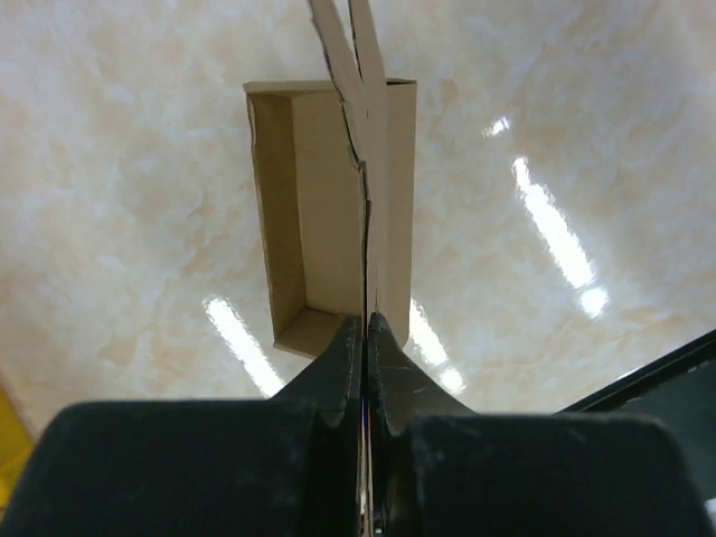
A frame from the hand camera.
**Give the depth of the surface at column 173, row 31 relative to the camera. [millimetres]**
333 millimetres

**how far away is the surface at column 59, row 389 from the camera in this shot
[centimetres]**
38.9 centimetres

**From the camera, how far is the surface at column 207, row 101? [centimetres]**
34.1 centimetres

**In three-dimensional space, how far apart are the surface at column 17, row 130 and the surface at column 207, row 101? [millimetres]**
160 millimetres

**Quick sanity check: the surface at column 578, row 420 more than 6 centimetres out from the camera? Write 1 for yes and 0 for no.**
0

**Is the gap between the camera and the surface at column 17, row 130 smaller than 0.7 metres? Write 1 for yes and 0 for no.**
1

